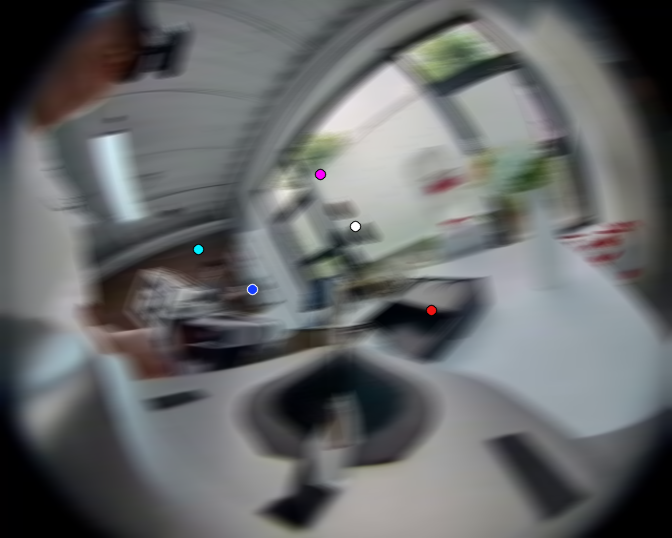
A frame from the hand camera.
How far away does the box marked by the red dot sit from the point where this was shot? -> 1.1 ft
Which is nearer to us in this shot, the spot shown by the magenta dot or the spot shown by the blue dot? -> the spot shown by the magenta dot
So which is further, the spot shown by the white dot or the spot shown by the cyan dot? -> the spot shown by the cyan dot
